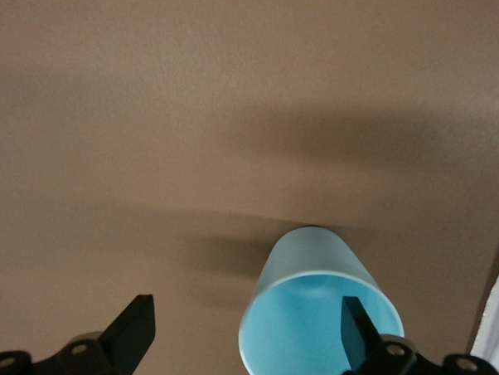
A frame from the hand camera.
the blue cup left-right relation to gripper: Right.
